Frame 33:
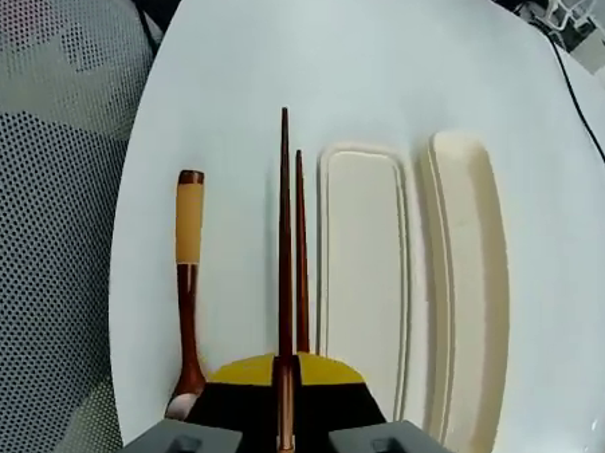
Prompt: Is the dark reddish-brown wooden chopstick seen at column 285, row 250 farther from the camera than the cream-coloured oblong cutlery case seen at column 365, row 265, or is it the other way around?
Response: The cream-coloured oblong cutlery case.

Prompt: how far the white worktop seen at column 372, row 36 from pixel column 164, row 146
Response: 19.9 centimeters.

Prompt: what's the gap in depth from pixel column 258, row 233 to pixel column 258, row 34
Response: 3.4 centimeters.

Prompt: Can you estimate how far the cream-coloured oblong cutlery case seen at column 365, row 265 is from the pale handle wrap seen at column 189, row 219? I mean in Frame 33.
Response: 10.4 centimeters.

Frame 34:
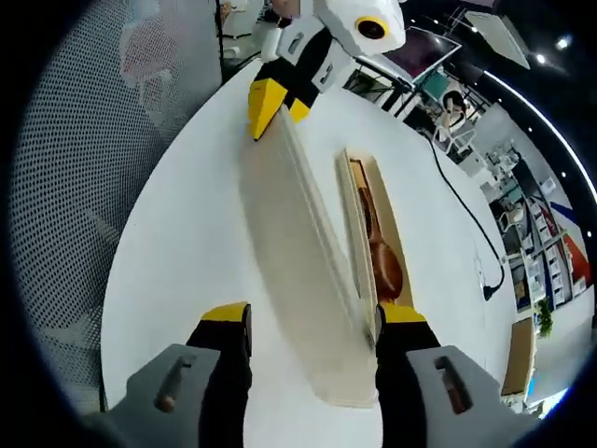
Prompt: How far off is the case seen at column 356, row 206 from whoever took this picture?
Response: 19.8 centimeters.

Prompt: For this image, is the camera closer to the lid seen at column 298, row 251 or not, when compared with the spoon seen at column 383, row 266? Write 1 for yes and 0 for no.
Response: 1

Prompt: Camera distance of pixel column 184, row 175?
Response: 15.4 centimeters.

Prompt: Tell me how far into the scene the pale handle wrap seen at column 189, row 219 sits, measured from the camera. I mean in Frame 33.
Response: 15.1 centimeters.

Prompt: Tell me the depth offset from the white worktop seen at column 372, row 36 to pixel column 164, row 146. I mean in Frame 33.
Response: -4.5 centimeters.

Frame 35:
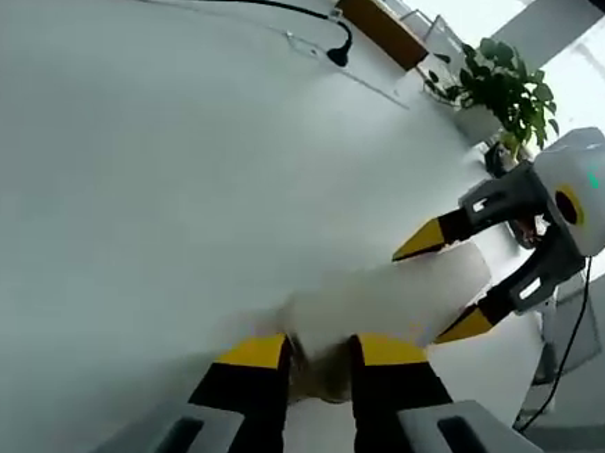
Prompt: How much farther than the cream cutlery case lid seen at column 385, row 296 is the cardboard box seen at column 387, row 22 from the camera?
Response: 49.3 centimeters.

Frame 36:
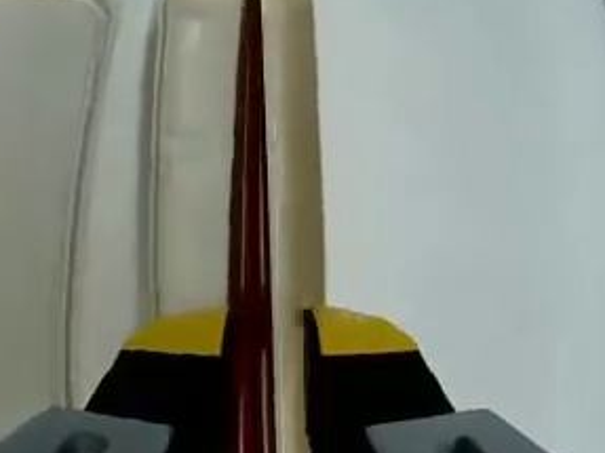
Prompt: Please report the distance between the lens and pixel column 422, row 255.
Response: 18.3 centimeters.

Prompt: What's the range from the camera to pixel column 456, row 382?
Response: 19.0 centimeters.

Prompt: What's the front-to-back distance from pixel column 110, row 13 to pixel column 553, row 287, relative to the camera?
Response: 9.1 centimeters.

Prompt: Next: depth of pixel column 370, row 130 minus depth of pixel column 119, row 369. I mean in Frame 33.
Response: 5.3 centimeters.

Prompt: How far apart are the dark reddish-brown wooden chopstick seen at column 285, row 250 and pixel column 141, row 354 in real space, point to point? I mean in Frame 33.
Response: 10.6 centimeters.

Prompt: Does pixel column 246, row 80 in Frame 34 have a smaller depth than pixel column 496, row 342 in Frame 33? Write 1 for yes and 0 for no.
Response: 0

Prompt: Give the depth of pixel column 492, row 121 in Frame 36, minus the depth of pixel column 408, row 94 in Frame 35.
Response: -37.8 centimeters.

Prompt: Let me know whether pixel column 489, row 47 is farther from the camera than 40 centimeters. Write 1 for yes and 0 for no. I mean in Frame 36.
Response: 0

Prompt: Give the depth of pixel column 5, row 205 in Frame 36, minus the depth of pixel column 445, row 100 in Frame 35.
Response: -59.9 centimeters.

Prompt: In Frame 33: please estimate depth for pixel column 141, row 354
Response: 13.5 centimeters.

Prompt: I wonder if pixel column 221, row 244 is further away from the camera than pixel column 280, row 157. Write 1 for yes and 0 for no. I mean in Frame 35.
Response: 0

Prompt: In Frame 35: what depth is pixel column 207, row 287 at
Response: 14.7 centimeters.

